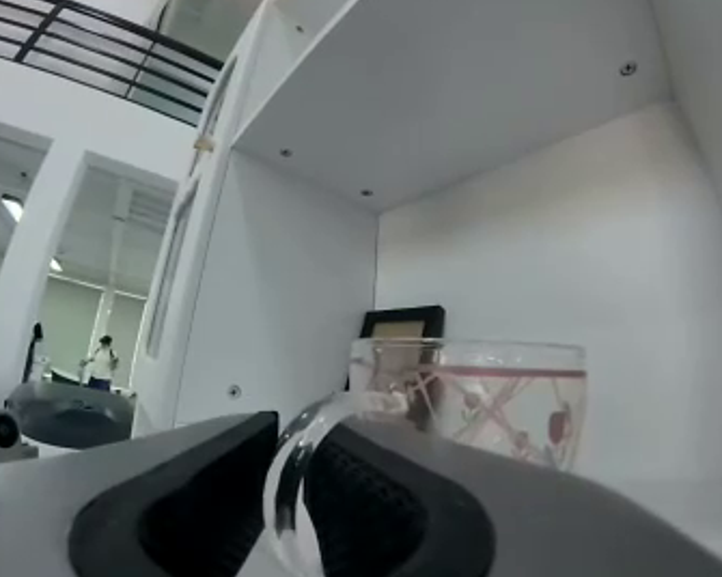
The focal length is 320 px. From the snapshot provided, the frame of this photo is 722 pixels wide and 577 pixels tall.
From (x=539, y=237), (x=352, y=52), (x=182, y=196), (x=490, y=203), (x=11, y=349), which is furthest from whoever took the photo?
(x=11, y=349)

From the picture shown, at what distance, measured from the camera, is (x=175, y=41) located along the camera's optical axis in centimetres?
198.2

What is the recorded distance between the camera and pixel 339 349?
0.405m

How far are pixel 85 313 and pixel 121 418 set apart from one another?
4.820m

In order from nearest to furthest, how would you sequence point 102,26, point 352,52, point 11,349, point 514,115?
point 352,52, point 514,115, point 11,349, point 102,26

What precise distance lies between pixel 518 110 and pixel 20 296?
82.09 inches

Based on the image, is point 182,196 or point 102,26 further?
point 102,26

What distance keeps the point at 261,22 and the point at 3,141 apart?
2891mm

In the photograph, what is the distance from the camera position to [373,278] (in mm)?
461

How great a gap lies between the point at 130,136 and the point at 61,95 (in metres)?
0.558

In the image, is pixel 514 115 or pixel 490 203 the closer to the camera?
pixel 514 115

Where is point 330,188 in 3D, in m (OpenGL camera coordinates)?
(-0.037, 0.132, -0.415)

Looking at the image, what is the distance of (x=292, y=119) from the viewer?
0.290 metres

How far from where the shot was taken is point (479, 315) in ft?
1.121

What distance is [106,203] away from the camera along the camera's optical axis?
7.277 feet

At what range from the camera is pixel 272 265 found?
13.81 inches

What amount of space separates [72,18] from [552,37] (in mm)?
3215

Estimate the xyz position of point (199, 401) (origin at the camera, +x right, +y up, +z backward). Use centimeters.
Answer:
(-14.8, -11.1, -27.7)

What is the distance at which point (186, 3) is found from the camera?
225.6cm

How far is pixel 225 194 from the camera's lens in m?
0.318

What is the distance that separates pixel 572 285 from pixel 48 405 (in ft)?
4.332

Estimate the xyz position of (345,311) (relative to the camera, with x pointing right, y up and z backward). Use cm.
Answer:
(-1.9, -2.9, -41.8)

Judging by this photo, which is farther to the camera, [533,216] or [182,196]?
[182,196]
